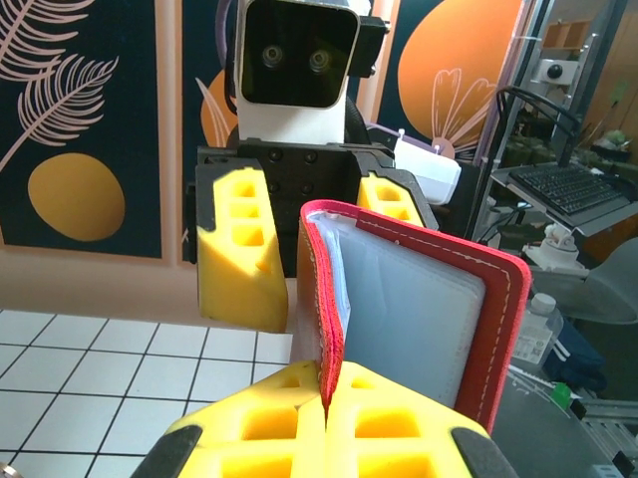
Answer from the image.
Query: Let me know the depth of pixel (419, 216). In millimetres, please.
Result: 157 millimeters
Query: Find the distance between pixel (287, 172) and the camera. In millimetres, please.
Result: 182 millimeters
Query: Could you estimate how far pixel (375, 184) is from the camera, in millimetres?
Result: 166 millimeters
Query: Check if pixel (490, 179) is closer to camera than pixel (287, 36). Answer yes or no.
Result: No
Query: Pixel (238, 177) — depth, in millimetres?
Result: 153 millimeters
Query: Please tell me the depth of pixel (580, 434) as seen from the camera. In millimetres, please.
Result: 696 millimeters
